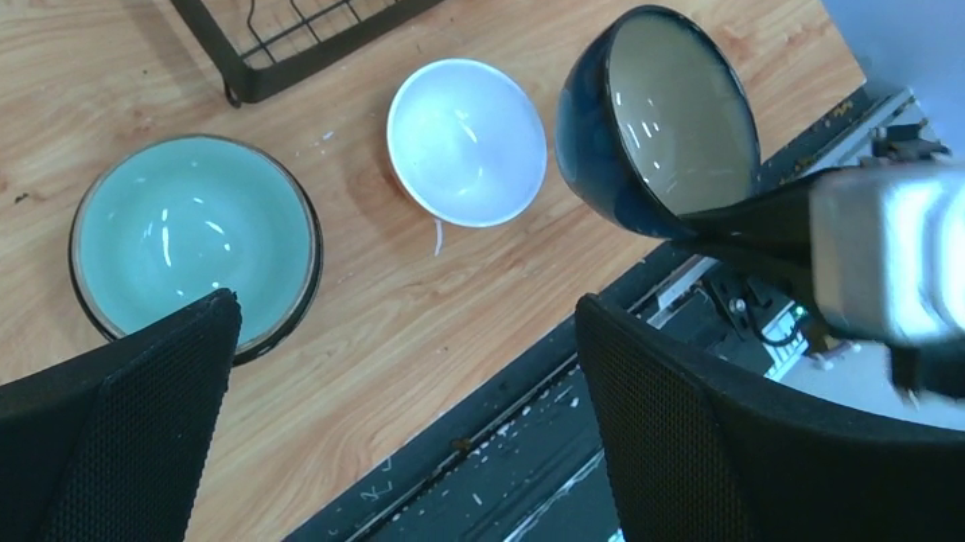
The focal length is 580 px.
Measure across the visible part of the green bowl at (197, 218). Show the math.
True size ≈ 12.5 cm
Edges: (75, 219), (319, 268)
Size in the image = sqrt((319 - 75)^2 + (268 - 219)^2) = 249 px
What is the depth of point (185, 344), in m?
0.111
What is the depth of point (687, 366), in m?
0.093
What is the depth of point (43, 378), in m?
0.088
